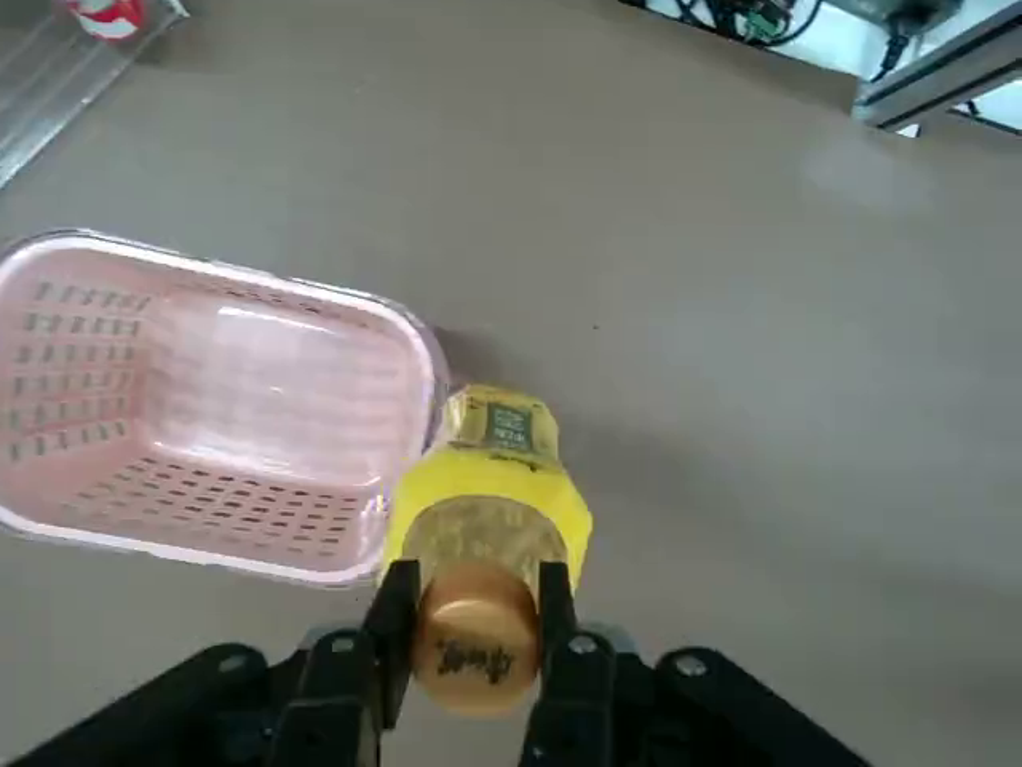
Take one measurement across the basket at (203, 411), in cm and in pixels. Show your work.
Physical span ≈ 19.6 cm
Edges: (183, 559), (233, 266)
Apparent span = √((233 − 183)² + (559 − 266)²) = 297 px
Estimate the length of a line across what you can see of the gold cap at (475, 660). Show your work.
Physical span ≈ 3.3 cm
Edges: (475, 563), (475, 715)
Apparent span = 715 − 563 = 152 px
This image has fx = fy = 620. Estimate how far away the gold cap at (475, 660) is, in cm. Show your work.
Distance from the camera = focal length × physical span / apparent span = 620 × 3.3 / 152 = 13.5 cm
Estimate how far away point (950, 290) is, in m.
0.632
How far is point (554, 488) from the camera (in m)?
0.189
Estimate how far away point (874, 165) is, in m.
0.611
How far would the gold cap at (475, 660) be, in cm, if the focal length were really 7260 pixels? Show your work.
Distance from the camera = focal length × physical span / apparent span = 7260 × 3.3 / 152 = 157.6 cm
